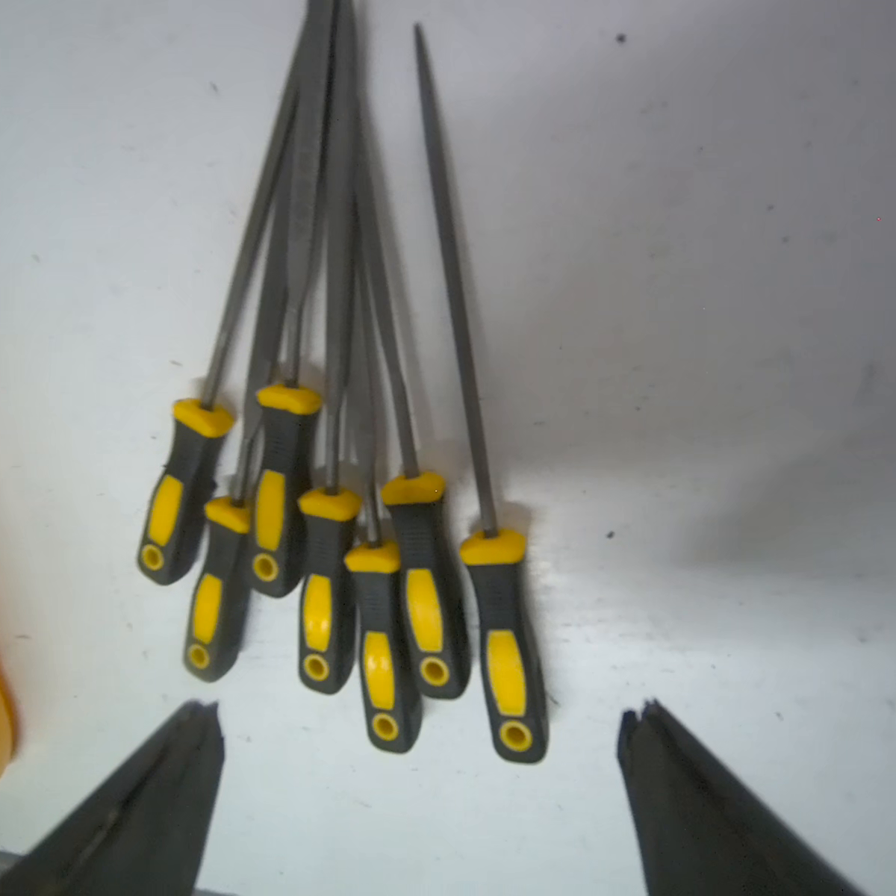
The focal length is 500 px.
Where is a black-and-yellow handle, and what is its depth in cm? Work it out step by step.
Pixel: (170, 539)
Edge pixels: (158, 582), (205, 408)
Size in pixels = sqrt((205 - 158)**2 + (582 - 408)**2) = 180 px
Physical size ~ 6.0 cm
Distance = focal length * physical size / size in pixels = 500 * 6.0 / 180 = 16.7 cm
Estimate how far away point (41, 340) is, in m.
0.180
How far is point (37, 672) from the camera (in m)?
0.223
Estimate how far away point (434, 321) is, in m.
0.132
